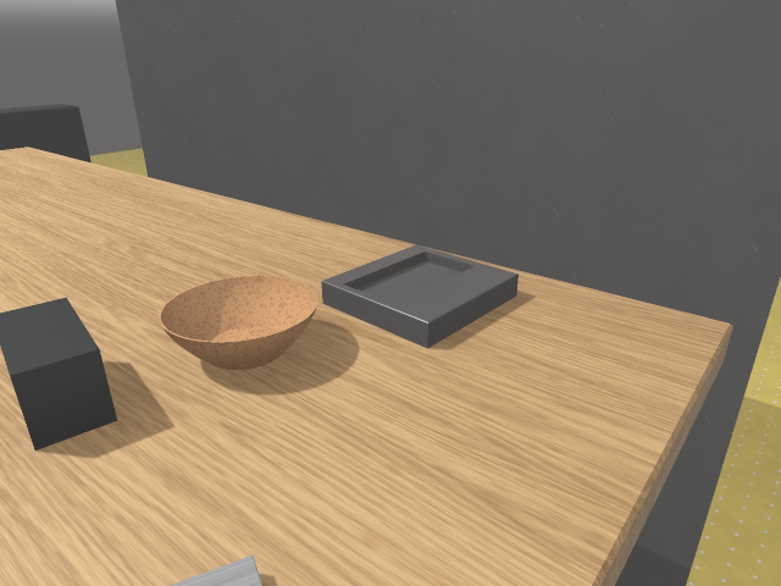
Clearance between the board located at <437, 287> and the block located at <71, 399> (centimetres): 14.4
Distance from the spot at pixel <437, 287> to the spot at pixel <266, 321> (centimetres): 11.0
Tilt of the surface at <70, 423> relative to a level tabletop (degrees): 90
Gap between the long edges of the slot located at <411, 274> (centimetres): 4.6
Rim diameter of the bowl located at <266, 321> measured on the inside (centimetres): 8.4
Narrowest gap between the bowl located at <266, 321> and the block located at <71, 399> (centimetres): 3.4
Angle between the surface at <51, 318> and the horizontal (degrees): 0
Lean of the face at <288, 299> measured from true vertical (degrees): 34
